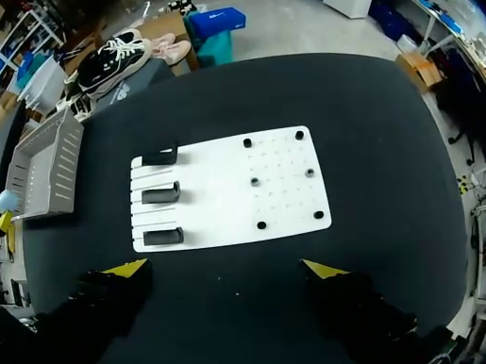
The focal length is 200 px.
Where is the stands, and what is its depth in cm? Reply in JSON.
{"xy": [162, 192], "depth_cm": 27.1}
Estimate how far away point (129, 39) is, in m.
0.52
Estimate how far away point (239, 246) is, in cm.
26.9
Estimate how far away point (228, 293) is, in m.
0.26
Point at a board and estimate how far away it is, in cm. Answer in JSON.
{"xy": [223, 179], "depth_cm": 28.6}
